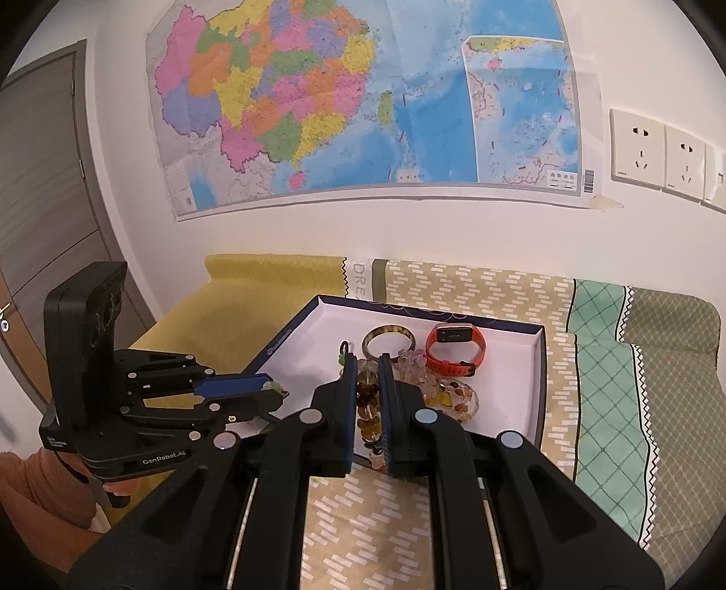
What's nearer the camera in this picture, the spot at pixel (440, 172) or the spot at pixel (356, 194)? the spot at pixel (440, 172)
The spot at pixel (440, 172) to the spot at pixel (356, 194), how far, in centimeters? 12.8 centimeters
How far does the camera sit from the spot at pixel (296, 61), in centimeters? 29.6 centimeters
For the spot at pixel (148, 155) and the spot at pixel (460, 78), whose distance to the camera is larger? the spot at pixel (148, 155)
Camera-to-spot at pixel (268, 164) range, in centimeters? 42.6 centimeters
